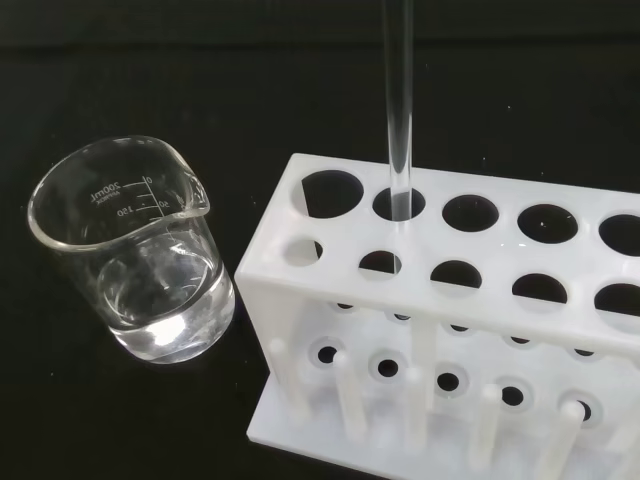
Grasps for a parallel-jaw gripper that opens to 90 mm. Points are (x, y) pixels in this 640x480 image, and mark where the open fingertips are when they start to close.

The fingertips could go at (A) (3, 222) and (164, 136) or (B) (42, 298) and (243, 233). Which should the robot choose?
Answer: B

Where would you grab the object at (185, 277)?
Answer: [[36, 281], [220, 188]]

